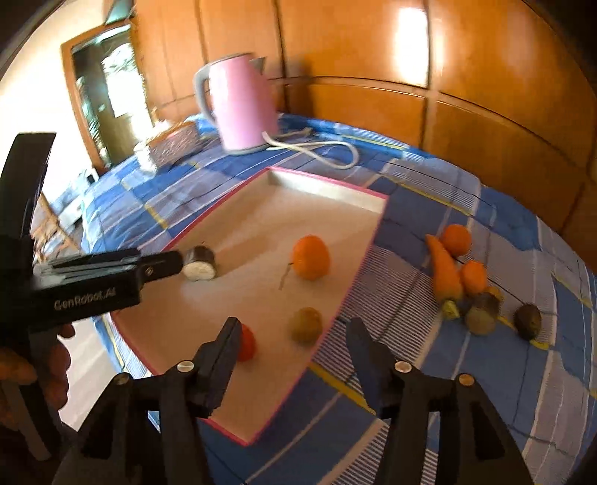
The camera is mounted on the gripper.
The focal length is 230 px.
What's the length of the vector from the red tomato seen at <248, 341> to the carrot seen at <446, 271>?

It comes to 19.9 cm.

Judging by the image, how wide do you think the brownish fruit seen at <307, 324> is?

Roughly 2.6 cm.

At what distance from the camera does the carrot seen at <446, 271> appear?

Looks like 19.6 cm.

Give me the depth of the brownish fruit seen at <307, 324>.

The camera is 17.0 cm from the brownish fruit seen at <307, 324>.

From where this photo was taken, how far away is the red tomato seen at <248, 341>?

I'd estimate 16.7 cm.

